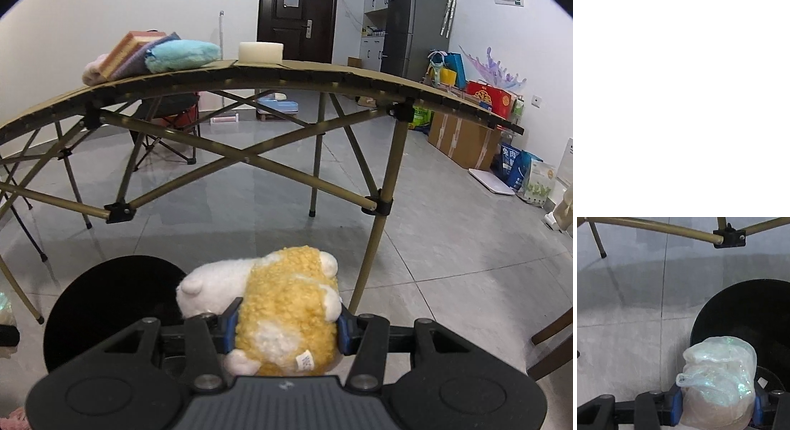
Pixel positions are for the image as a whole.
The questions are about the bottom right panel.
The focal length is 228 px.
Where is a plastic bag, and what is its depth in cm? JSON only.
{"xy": [719, 386], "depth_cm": 11.6}
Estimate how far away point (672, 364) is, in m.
0.547
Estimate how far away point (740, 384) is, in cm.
12.0
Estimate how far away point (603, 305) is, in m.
0.645
